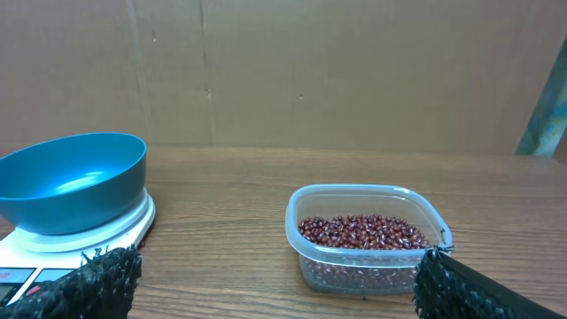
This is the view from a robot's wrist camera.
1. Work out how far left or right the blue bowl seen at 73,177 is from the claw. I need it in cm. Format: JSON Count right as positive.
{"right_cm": -29.6}
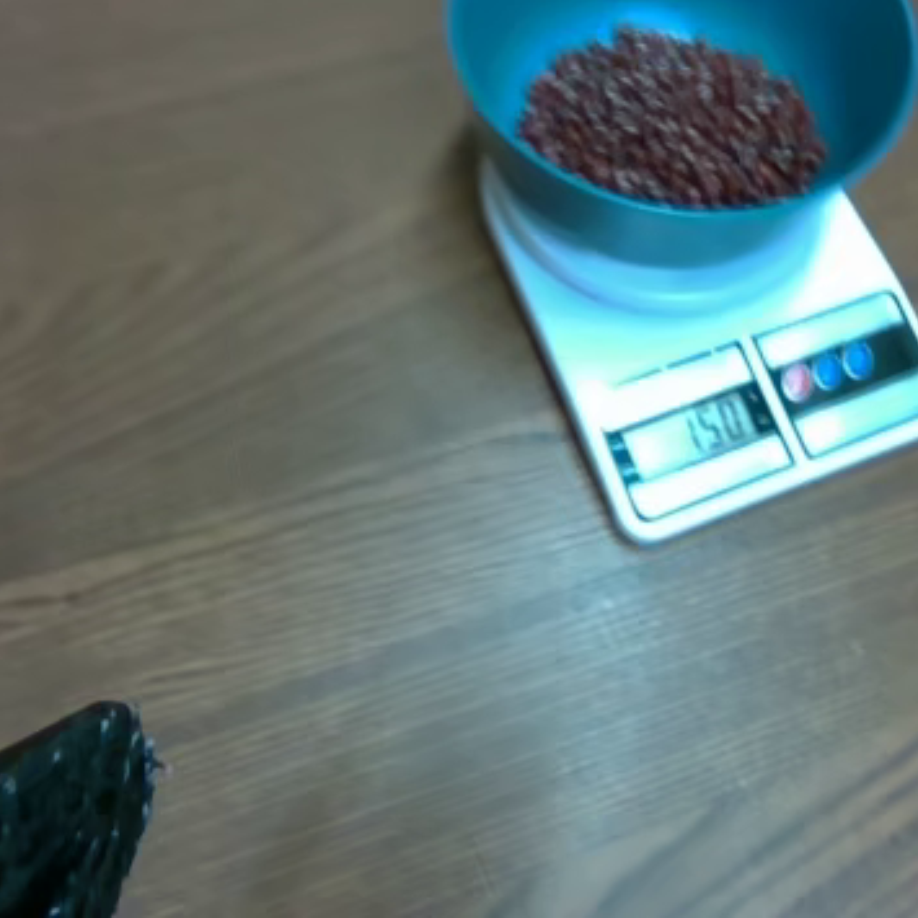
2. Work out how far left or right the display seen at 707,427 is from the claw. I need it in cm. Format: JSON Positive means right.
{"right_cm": 5.8}
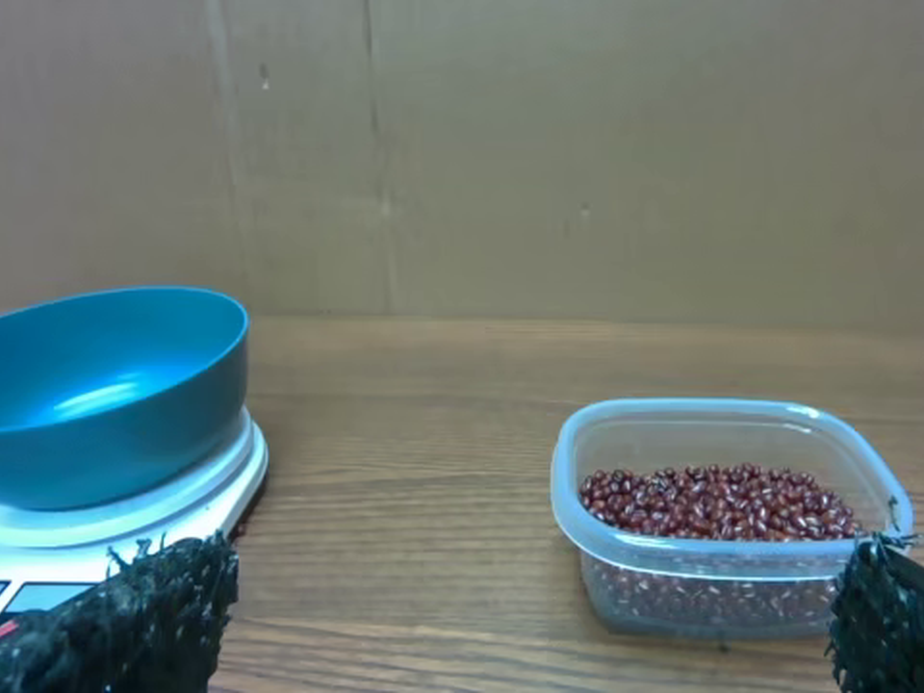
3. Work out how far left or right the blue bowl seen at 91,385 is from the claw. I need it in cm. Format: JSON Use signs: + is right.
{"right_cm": -29.5}
